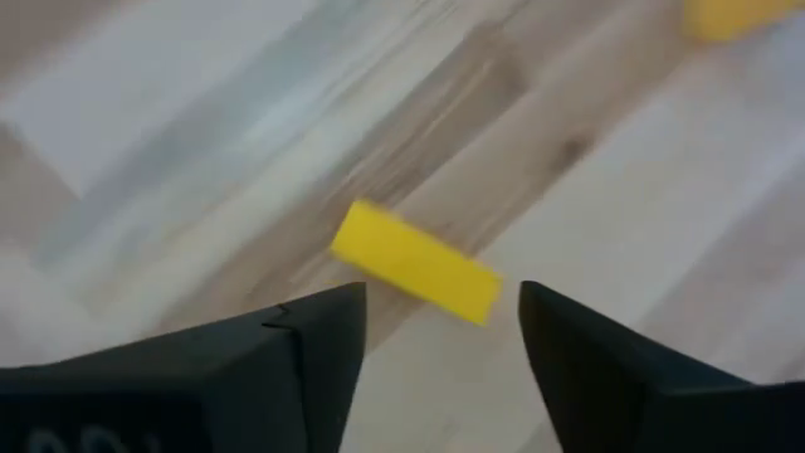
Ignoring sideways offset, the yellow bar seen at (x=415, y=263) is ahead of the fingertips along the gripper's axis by 6.1 centimetres.
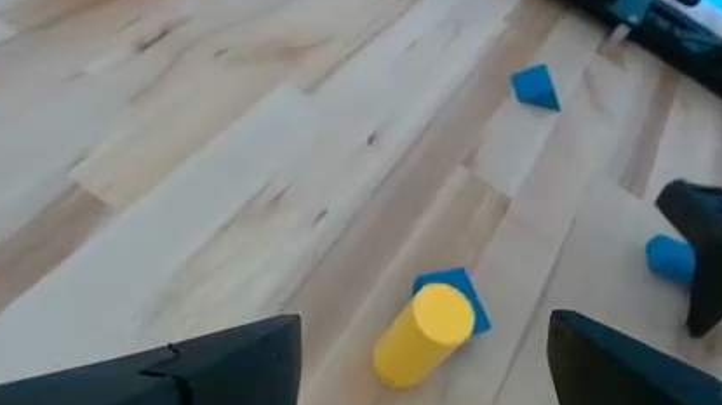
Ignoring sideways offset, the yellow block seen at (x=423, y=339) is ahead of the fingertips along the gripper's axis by 12.3 centimetres.
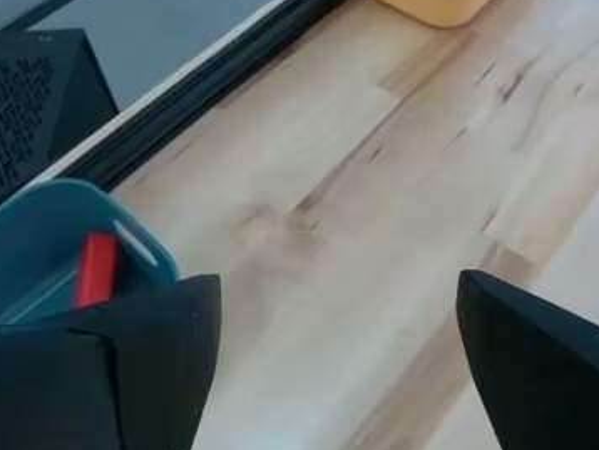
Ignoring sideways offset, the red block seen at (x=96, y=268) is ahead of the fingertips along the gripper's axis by 14.4 centimetres.
